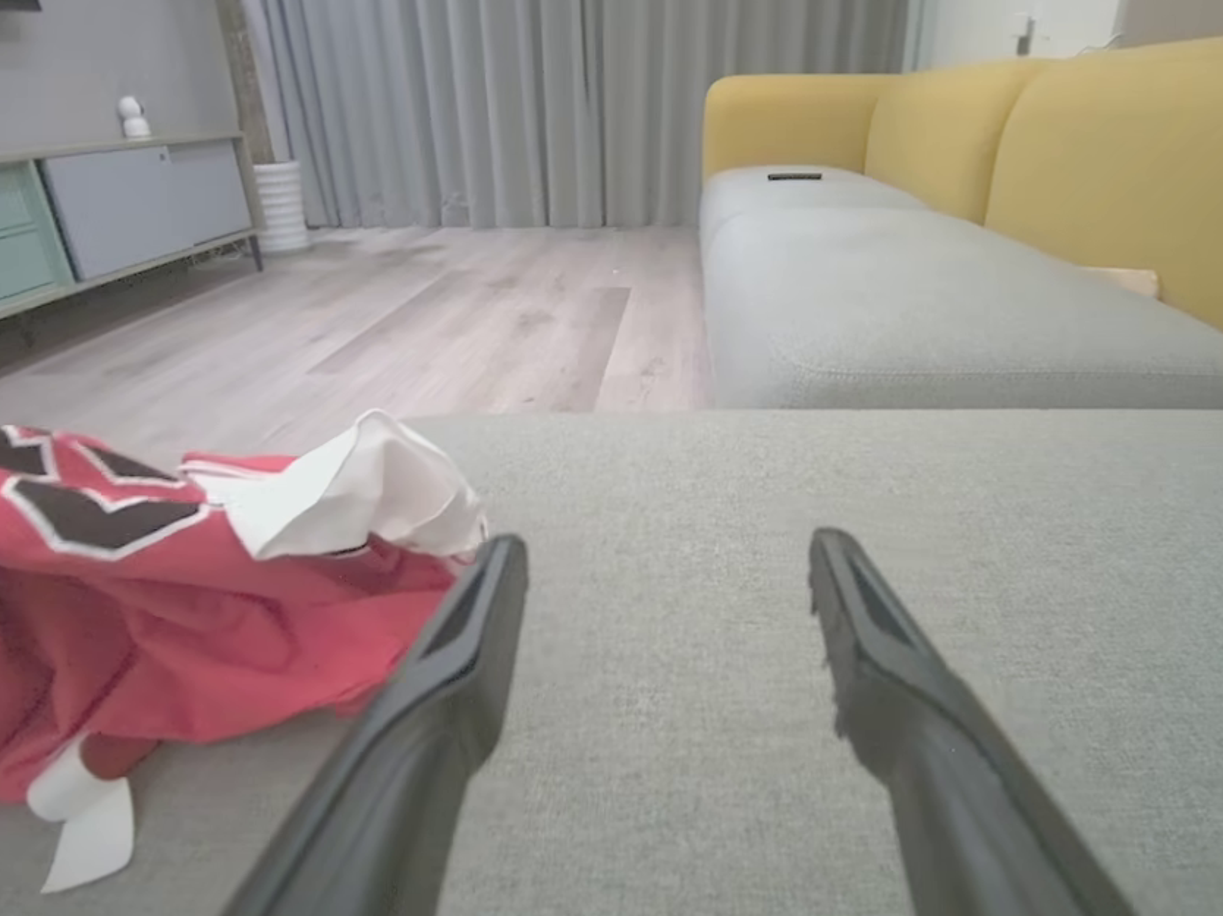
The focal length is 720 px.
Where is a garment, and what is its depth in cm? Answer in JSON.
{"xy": [74, 611], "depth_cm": 22.2}
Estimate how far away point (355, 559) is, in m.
0.280
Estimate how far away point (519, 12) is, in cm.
334.0
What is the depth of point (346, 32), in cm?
339.4
